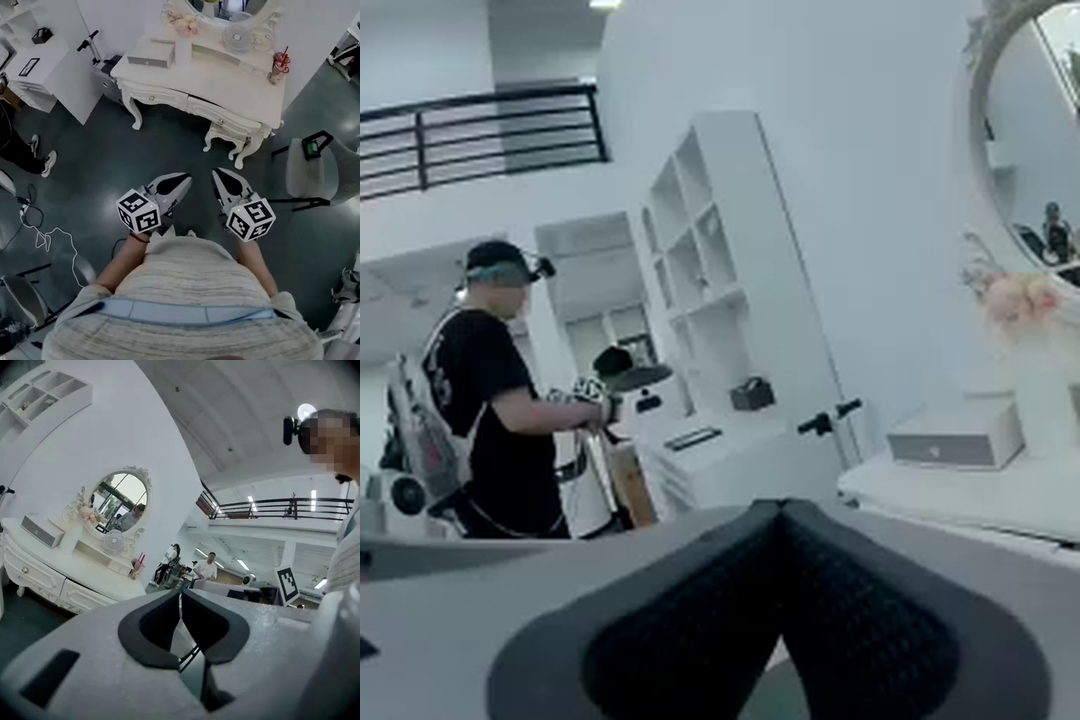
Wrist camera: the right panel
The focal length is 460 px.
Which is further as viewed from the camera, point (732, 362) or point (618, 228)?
point (618, 228)

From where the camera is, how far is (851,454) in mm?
1525

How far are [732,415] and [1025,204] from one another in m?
1.523

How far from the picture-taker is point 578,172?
3635 mm

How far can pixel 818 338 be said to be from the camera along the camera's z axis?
1.607 meters

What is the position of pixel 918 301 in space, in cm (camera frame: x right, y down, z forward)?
(51.2, -14.1, 111.5)

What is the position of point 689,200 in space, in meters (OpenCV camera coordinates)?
(-0.128, -0.615, 1.729)

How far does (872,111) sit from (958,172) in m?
0.339

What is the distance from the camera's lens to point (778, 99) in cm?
140.8

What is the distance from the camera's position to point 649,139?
2683 millimetres

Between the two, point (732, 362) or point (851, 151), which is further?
point (732, 362)

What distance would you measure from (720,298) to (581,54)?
3.703m

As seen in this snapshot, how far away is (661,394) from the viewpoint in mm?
2958

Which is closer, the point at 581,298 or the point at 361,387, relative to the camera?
the point at 581,298

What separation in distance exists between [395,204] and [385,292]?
115.4 centimetres

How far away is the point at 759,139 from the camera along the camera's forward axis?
5.146 feet

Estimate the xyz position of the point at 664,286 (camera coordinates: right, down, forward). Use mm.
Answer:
(-279, -361, 2289)

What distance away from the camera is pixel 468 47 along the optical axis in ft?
11.665

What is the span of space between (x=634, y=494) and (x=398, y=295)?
342.9 cm

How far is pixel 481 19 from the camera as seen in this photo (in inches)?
140.71

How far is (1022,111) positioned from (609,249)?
408.9 cm

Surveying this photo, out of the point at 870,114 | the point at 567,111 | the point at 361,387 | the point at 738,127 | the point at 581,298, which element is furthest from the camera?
the point at 361,387

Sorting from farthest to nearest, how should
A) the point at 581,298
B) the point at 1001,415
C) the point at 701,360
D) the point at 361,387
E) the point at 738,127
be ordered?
the point at 361,387
the point at 581,298
the point at 701,360
the point at 738,127
the point at 1001,415
